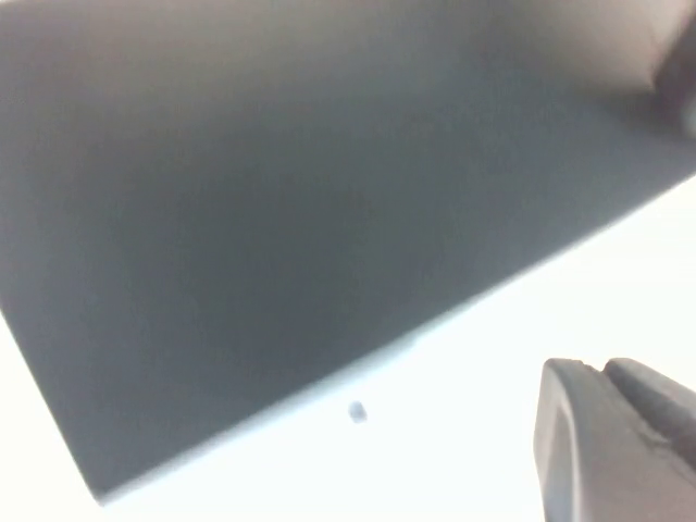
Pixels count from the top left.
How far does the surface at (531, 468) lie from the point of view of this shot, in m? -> 0.130 meters.
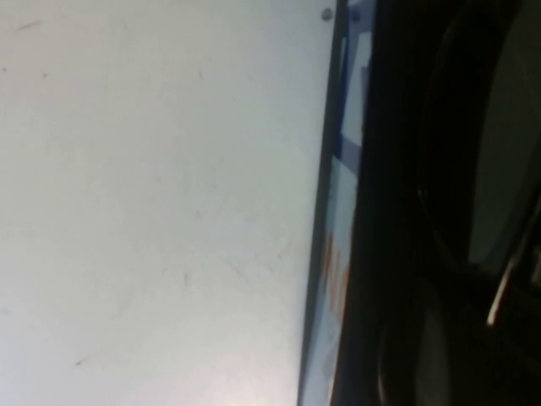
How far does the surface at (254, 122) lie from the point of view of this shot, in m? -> 0.148 meters.
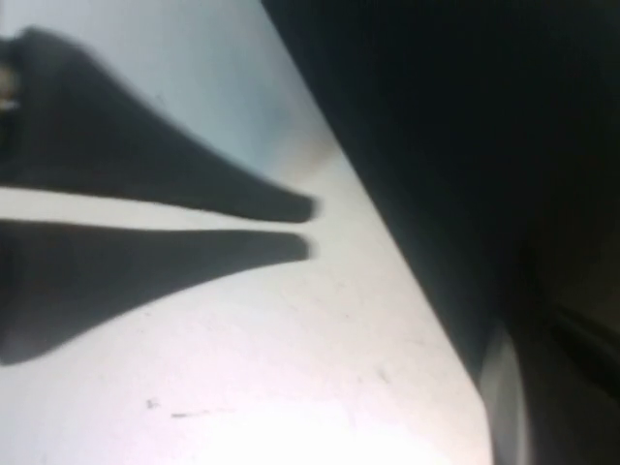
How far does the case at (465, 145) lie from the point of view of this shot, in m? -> 0.148 meters.
